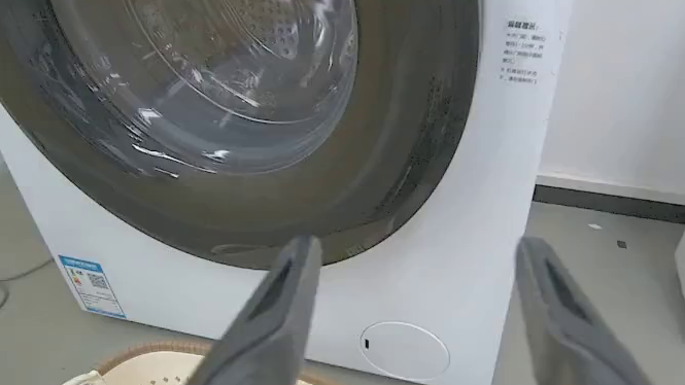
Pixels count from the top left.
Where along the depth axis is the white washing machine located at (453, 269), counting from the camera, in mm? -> 517 mm.
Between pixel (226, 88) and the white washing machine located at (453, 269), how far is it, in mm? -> 299 mm.
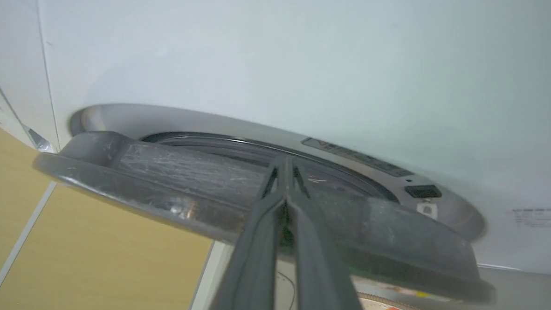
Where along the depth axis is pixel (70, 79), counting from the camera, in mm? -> 130 mm.
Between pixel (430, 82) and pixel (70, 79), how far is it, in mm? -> 180 mm.
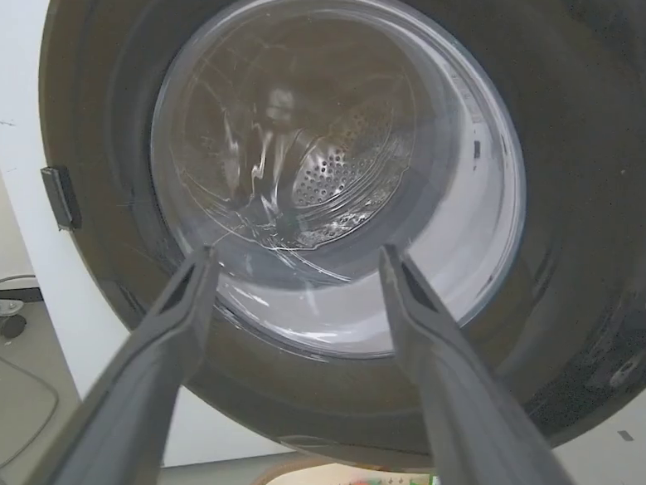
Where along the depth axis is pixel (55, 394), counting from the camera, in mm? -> 755 mm.
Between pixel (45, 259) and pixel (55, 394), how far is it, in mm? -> 487 mm.
